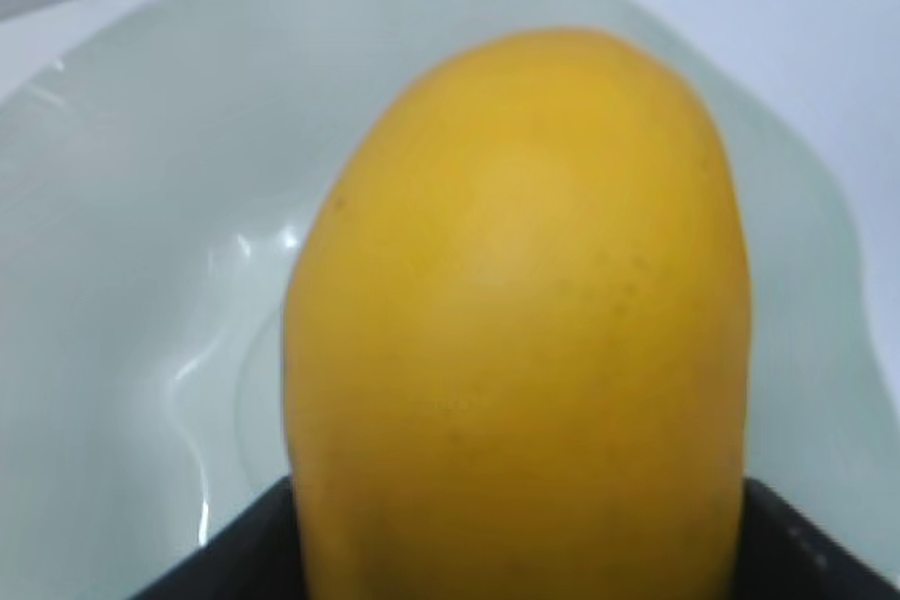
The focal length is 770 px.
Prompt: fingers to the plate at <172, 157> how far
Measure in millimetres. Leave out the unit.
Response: 141

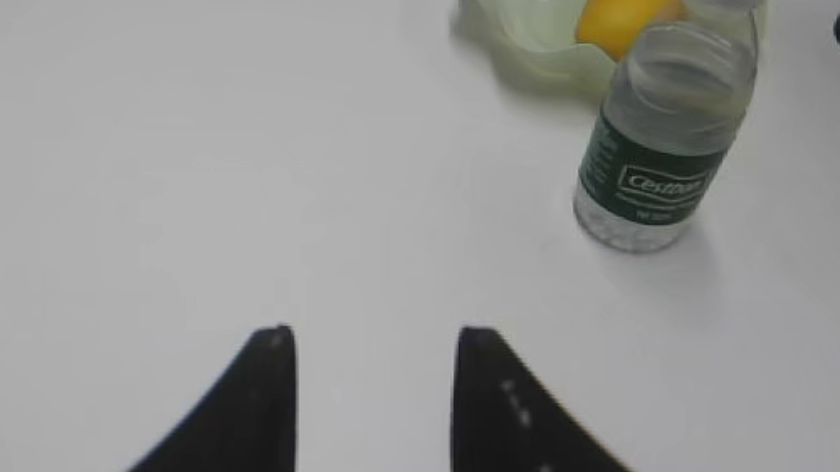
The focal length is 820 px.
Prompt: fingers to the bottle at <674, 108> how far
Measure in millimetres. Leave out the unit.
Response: 294

